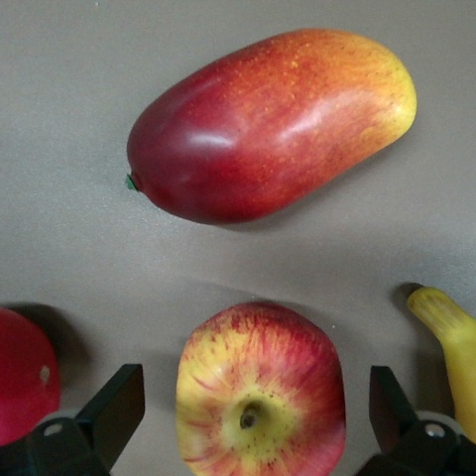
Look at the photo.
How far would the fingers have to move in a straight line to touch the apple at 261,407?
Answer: That's about 0.030 m.
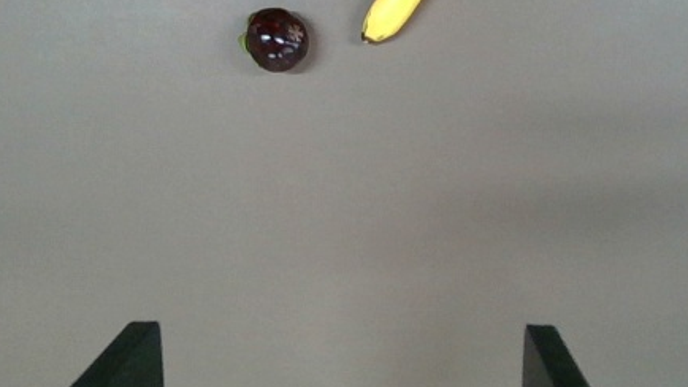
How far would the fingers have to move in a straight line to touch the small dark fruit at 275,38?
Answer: That's about 0.438 m.
